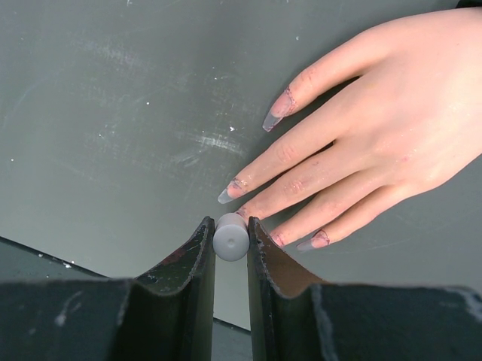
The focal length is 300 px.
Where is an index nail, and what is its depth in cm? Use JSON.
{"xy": [277, 111], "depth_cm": 16.7}
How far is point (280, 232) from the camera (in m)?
0.175
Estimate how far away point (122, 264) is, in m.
0.213
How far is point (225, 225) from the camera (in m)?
0.119
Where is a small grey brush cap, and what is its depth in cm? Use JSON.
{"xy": [230, 239], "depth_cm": 11.7}
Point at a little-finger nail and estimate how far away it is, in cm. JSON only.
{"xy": [315, 241], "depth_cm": 17.2}
